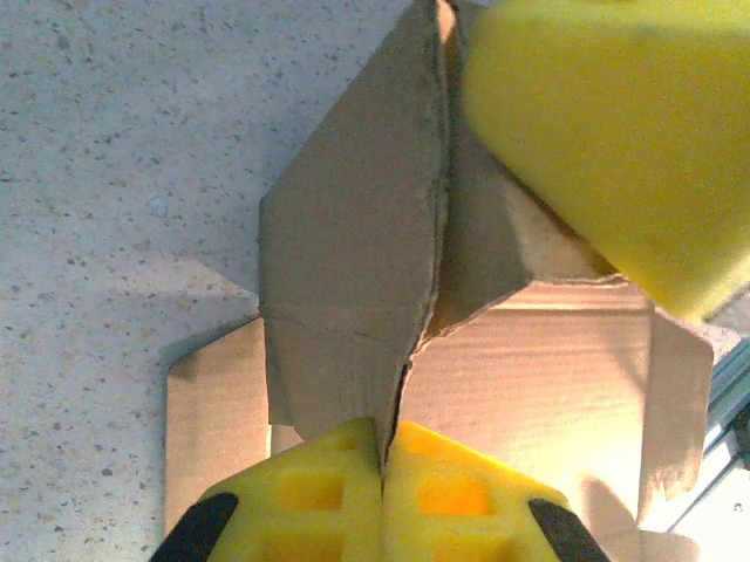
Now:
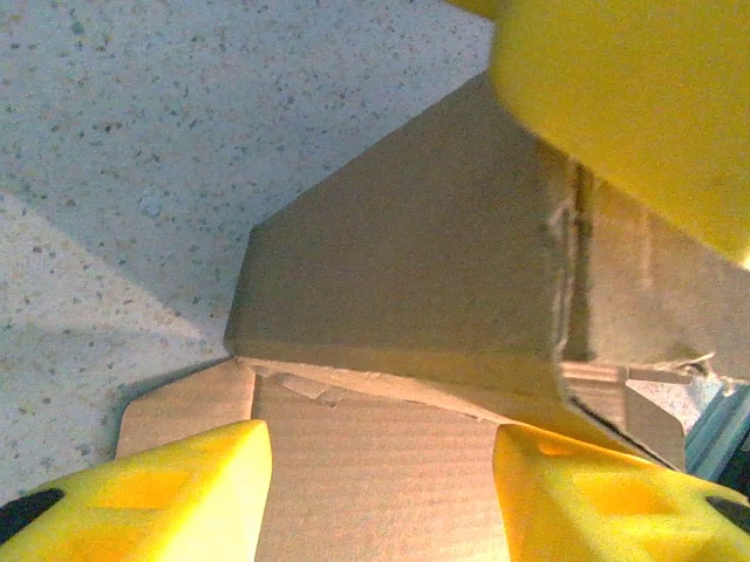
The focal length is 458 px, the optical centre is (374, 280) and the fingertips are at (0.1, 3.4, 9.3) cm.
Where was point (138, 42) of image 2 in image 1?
[121, 44]
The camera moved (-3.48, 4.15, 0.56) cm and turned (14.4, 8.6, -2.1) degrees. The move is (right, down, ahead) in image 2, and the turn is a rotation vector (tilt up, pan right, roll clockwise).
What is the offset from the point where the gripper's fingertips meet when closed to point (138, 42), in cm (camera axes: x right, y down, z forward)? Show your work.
In image 1: (121, 44)
Lens distortion: small
Without the rotation = (121, 44) rotated by (-14.4, -8.6, 2.1) degrees = (61, 151)
Parallax in y = 151 - 42 = 109 px
Pixels from centre = 151 - 280 = -129 px
Depth = (focal length · move down - pixels from centre · move ahead) / parallax = (458 · 4.15 - (-129) · 0.56) / 109 = (1900.7 - (-72.24)) / 109 = 1972.94 / 109 = 18.1 cm
Right of the camera ≈ -9.5 cm
Down from the camera ≈ -9.5 cm
From the fingertips = (right, down, depth) - fingertips = (-9.5, -9.5, 18.1) - (0.1, 3.4, 9.3) = (-9.6, -12.9, 8.8) cm
Between the fingers? no
